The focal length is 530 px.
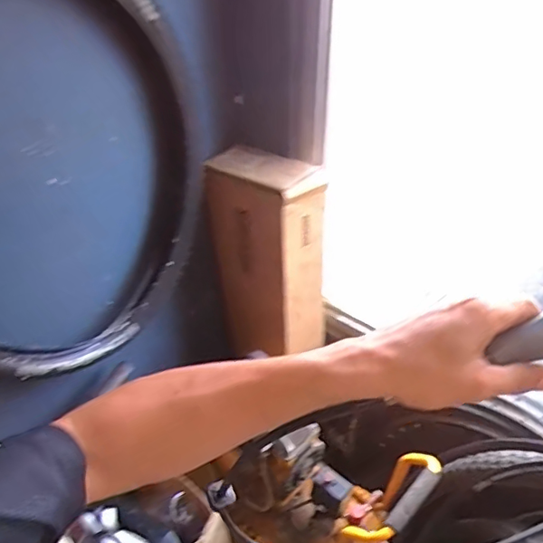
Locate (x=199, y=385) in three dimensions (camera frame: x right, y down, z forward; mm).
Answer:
(-54, 85, 386)

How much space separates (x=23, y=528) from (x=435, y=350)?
283 mm

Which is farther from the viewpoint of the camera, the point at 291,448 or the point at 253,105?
the point at 253,105

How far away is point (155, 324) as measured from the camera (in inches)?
42.21

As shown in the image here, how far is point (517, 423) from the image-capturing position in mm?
1037

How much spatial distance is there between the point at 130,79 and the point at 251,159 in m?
0.329

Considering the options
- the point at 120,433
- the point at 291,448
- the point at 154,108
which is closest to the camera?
the point at 120,433

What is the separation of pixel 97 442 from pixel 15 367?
0.579m

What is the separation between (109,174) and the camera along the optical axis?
3.071 feet

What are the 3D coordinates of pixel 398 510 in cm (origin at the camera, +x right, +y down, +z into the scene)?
(21.7, 41.0, 87.6)

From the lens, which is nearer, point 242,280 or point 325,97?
point 325,97

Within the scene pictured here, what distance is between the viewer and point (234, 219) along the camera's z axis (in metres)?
1.129

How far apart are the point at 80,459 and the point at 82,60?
582 millimetres

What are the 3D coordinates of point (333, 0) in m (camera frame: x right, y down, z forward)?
(0.100, -0.440, 0.939)

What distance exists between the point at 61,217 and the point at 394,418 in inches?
31.71

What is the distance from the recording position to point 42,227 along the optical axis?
90.8 centimetres

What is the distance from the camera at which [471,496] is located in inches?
40.55

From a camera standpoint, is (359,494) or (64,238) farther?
(359,494)

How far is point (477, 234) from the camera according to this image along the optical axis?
126.9 centimetres

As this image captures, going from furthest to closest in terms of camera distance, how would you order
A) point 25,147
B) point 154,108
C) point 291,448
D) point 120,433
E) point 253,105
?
point 253,105 → point 291,448 → point 154,108 → point 25,147 → point 120,433

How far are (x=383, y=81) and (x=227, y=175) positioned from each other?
0.354m

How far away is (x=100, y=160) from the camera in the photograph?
90.7 cm

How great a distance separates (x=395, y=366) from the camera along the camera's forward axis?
0.357 metres
